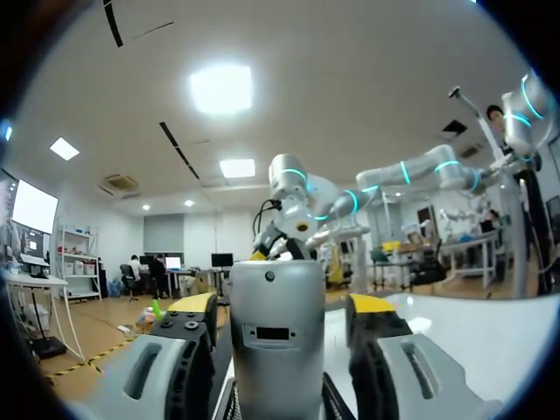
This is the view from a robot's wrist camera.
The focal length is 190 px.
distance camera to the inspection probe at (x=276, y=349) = 0.07 m
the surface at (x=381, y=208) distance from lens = 4.73 m
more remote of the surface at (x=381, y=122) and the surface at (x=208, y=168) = the surface at (x=208, y=168)
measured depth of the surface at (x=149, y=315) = 1.56 m
